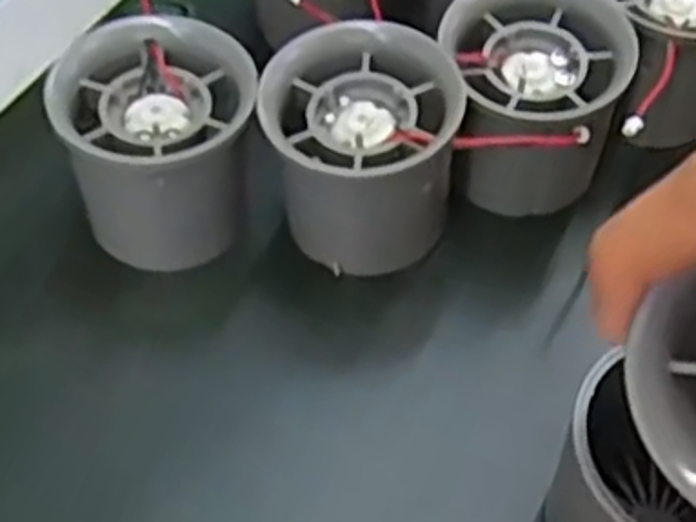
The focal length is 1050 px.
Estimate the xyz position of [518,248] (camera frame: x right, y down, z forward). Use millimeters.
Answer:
(53, -4, 327)

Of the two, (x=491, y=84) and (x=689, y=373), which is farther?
(x=491, y=84)

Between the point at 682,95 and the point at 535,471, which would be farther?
the point at 682,95

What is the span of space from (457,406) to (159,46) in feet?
0.443

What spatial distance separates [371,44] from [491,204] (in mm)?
66

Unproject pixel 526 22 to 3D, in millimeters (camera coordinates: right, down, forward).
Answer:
(54, -72, 316)

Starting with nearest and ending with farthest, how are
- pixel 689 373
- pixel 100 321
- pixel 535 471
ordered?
pixel 689 373
pixel 535 471
pixel 100 321

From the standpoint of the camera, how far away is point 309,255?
1.051 feet

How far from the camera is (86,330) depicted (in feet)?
0.994

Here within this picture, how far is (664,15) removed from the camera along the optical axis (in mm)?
326

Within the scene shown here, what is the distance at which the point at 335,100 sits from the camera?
0.987 ft

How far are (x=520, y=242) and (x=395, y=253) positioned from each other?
1.64 inches

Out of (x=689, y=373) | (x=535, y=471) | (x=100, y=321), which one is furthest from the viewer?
(x=100, y=321)

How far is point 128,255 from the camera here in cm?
31.6

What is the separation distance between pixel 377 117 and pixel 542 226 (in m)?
0.068

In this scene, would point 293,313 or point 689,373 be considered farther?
point 293,313

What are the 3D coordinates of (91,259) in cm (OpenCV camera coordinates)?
(-7.7, -0.1, 31.8)

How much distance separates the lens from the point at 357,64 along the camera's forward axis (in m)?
0.304

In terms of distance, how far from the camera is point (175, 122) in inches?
11.77

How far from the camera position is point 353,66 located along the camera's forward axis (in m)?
0.305

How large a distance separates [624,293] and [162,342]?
0.153 metres

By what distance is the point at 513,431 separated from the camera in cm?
28.7
